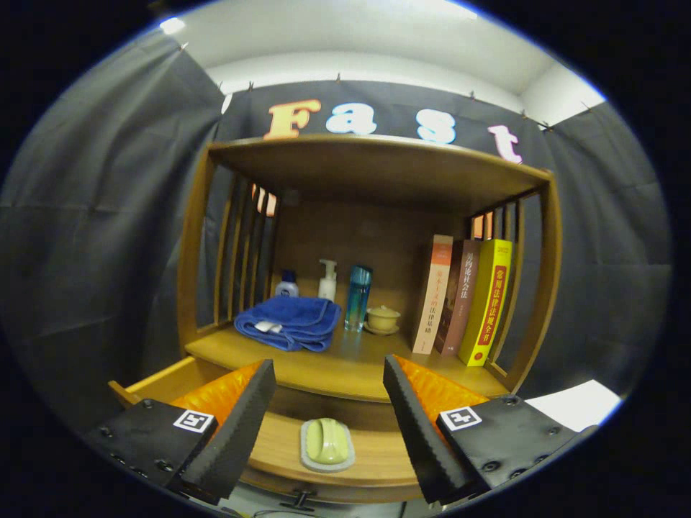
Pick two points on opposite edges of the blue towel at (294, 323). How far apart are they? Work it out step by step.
Physical size: about 20.3 cm
Opposite edges: (234, 321), (335, 325)
Apparent size = sqrt((335 - 234)^2 + (325 - 321)^2) = 101 px
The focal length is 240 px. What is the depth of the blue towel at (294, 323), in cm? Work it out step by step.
Distance from the camera = focal length * physical size / apparent size = 240 * 20.3 / 101 = 48.2 cm
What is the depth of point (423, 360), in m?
0.413
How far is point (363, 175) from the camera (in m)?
0.441
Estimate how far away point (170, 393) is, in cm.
27.2
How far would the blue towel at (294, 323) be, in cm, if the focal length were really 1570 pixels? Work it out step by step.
Distance from the camera = focal length * physical size / apparent size = 1570 * 20.3 / 101 = 315.6 cm
